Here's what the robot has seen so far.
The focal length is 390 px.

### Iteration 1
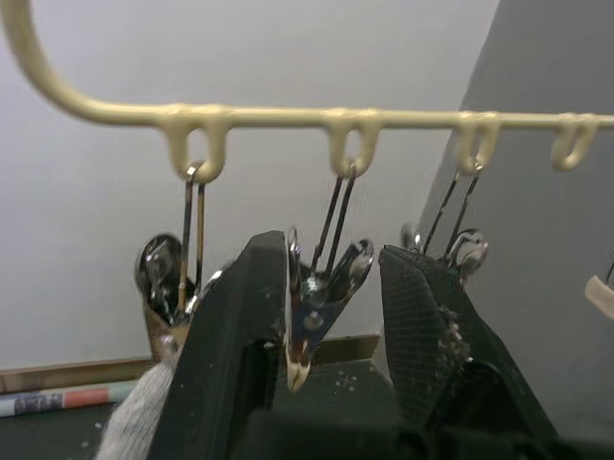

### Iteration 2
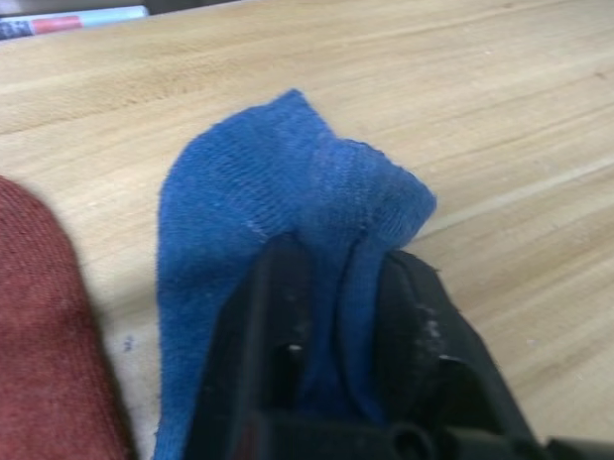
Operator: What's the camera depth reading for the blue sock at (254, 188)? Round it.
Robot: The depth is 0.10 m.
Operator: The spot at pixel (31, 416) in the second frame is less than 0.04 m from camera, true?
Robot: No
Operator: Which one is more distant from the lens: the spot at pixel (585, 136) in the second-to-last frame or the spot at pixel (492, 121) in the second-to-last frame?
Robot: The spot at pixel (585, 136) in the second-to-last frame is further away.
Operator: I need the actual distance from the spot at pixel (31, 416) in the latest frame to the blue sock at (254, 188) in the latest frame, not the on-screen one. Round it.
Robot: approx 0.07 m
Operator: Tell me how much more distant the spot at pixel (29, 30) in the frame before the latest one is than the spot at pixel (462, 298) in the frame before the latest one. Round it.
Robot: 0.04 m.
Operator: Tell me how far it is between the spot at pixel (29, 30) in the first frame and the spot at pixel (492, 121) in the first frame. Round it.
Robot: I'd say 0.15 m.
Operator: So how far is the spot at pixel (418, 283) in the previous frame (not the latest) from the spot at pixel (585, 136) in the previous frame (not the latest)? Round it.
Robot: Approximately 0.16 m.
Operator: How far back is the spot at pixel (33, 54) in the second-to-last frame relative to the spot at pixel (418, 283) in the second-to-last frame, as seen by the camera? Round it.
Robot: 0.04 m.
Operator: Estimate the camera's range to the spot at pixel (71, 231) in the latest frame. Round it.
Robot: Roughly 0.11 m.
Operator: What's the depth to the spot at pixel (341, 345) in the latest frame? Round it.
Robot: 0.08 m or so.
